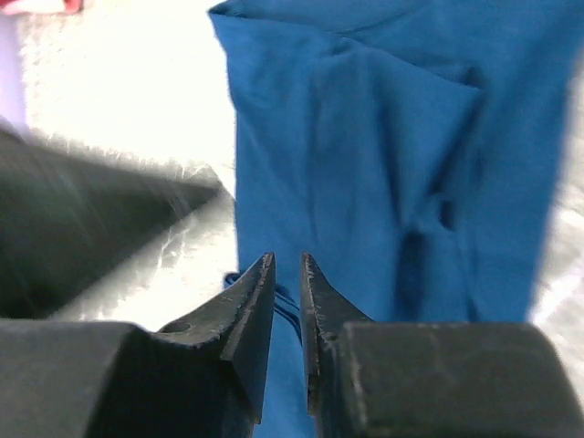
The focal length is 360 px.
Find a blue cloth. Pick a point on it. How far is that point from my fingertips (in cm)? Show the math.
Where the fingertips would meet: at (286, 261), depth ≈ 14.9 cm
Blue cloth: at (400, 122), depth ≈ 19.2 cm
Forward = object depth − fingertip depth = 19.2 − 14.9 = 4.3 cm
Right of the fingertips ≈ 6.0 cm
Down from the fingertips ≈ -6.9 cm
Distance = √(forward² + right² + down²) = √(4.3² + 6.0² + (-6.9)²) = 10.1 cm
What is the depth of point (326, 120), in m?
0.229
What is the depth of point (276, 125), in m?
0.253
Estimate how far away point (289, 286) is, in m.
0.260
